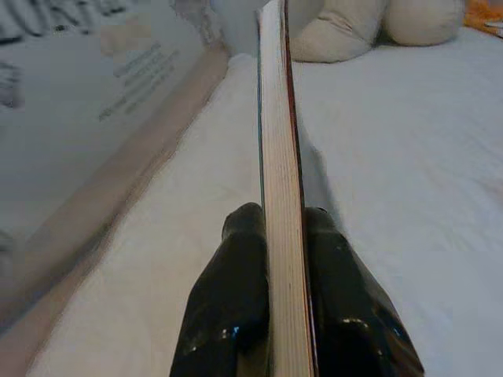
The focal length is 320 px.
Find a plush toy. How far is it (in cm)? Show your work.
Location: (343, 31)
Edge pixels: (302, 31), (457, 31)
Size in pixels = 457 − 302 = 155 px
Actual size ≈ 44.4 cm
Depth = focal length × actual size ÷ size in pixels = 320 × 44.4 ÷ 155 = 91.7 cm
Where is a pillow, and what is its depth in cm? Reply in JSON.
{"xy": [414, 23], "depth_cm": 90.2}
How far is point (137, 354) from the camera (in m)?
0.310
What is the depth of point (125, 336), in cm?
32.8
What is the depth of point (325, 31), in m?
0.941
